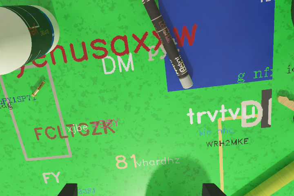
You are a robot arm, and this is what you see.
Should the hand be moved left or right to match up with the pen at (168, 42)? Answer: From the hand's current position, the pen at (168, 42) is to the right.
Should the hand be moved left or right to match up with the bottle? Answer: From the hand's current position, the bottle is to the left.
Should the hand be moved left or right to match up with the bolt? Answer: From the hand's current position, the bolt is to the left.
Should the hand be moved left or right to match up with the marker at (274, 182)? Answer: From the hand's current position, the marker at (274, 182) is to the right.
